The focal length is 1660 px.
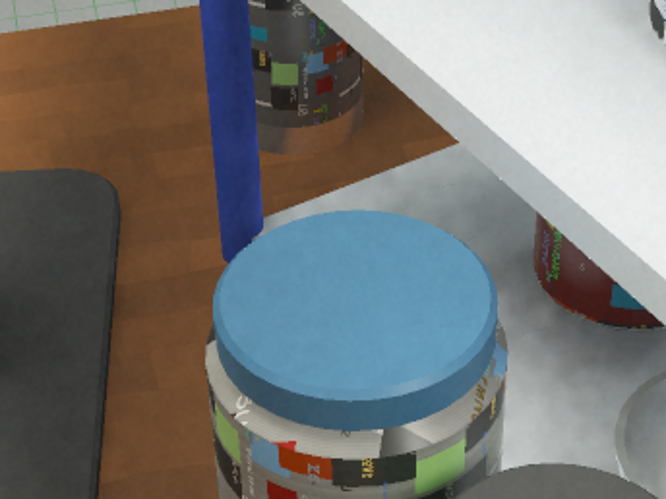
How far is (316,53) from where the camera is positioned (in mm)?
706

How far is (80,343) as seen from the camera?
632 mm

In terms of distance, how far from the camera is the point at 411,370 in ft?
1.39

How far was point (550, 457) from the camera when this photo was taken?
0.58 metres

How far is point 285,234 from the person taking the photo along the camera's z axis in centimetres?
46.8

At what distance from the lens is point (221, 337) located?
439 mm

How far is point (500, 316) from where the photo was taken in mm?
632

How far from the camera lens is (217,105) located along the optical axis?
2.068 ft

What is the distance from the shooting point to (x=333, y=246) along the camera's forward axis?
464mm
